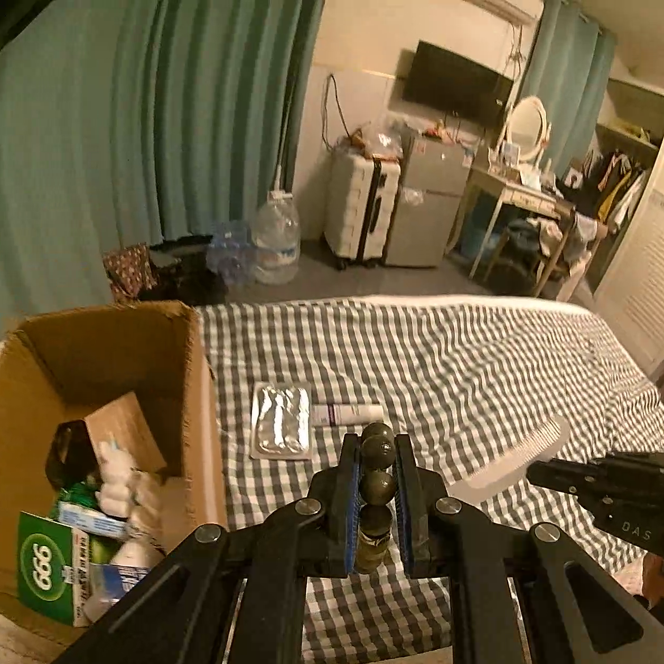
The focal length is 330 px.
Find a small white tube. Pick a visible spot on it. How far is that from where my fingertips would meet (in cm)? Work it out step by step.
Where the fingertips would meet: pixel (371, 447), depth ≈ 13.1 cm
Small white tube: pixel (323, 415), depth ≈ 36.5 cm
Ahead = object depth - fingertip depth = 36.5 - 13.1 = 23.4 cm
Right of the fingertips ≈ -5.5 cm
Down from the fingertips ≈ 2.6 cm
Straight-line distance = sqrt(ahead^2 + right^2 + down^2) = sqrt(23.4^2 + (-5.5)^2 + 2.6^2) = 24.2 cm
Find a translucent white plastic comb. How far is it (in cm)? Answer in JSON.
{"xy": [505, 470], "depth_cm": 20.9}
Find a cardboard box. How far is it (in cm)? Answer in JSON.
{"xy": [153, 346], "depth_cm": 25.5}
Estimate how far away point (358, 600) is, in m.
0.244
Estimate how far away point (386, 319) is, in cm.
47.3
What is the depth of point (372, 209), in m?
1.511
